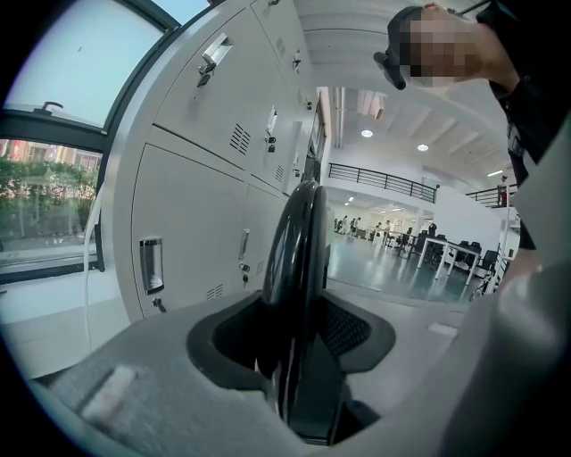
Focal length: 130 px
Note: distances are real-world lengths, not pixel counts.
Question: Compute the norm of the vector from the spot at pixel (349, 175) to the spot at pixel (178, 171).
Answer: 7.70 meters.

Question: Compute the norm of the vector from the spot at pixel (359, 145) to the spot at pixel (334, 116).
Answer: 2.58 meters.

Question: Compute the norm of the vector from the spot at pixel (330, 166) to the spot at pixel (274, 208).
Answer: 7.33 meters.

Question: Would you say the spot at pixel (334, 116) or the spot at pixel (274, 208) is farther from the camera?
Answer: The spot at pixel (334, 116).

